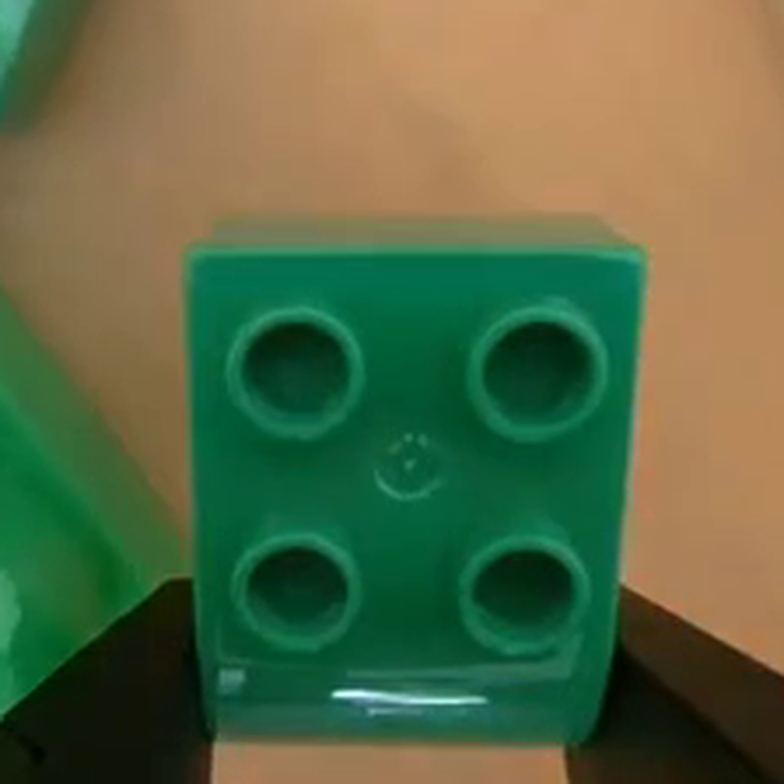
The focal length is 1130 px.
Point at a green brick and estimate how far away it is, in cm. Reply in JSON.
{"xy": [418, 477], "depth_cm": 8.0}
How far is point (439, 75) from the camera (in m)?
0.121
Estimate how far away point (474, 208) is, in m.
0.124
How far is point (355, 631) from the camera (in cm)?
8.4
